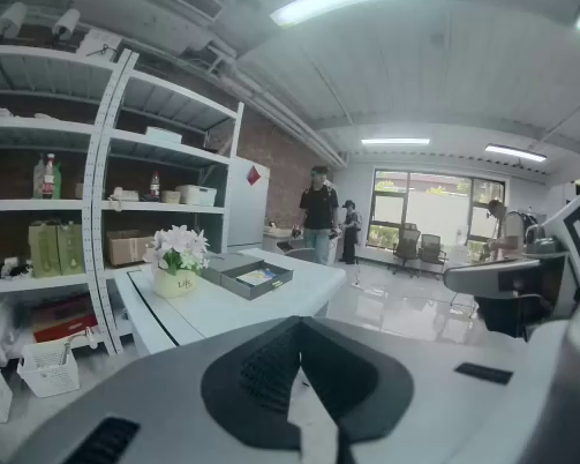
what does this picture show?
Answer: a wide-angle view of a workshop-like room with storage shelves, a white table with flowers on it, and a few people in the background.
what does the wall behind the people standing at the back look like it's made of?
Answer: reddish-brown brick
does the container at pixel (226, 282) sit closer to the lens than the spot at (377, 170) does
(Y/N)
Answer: Y.
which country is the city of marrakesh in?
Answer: marrakesh is in morocco.
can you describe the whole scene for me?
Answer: it's a bright indoor workspace with shelves of boxes and bottles on the left and a white table holding a flower pot and an open grey box. a few people are standing further back, near some office chairs and a big window. part of the robot or gripper fills the bottom of the view.
